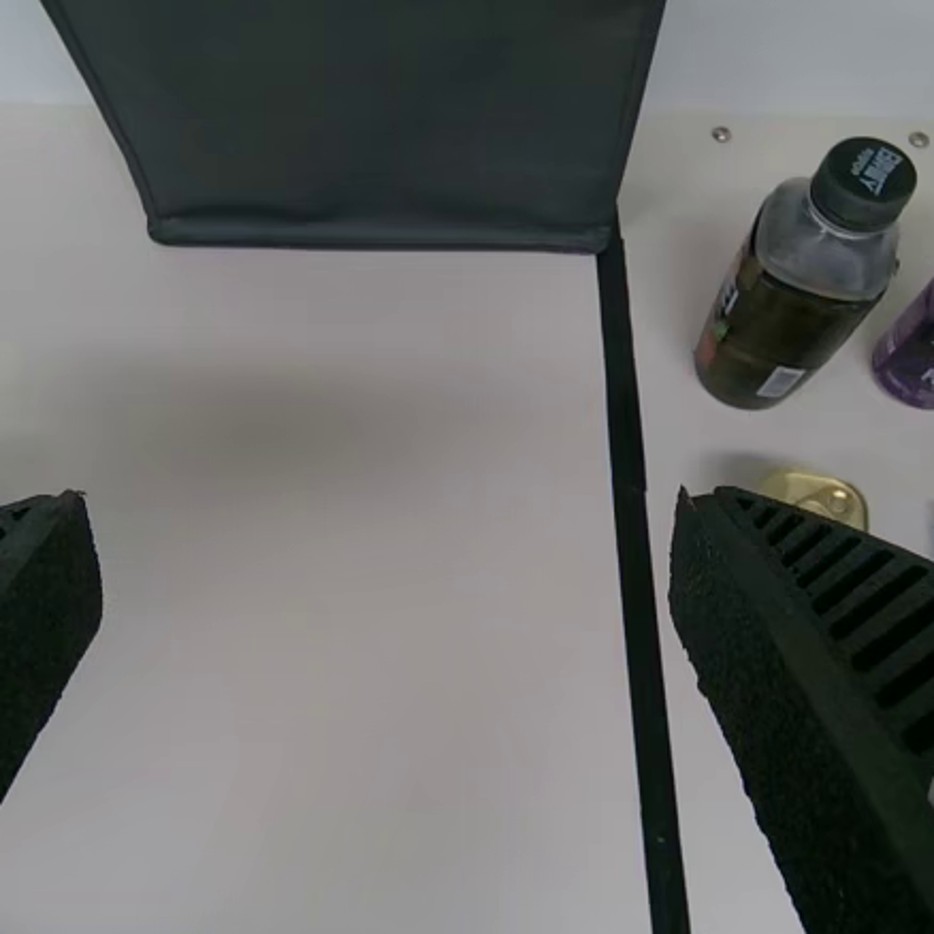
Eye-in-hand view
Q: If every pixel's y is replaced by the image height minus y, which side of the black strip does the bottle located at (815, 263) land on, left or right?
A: Right
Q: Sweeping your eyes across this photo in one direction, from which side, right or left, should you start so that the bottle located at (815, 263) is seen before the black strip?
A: Right
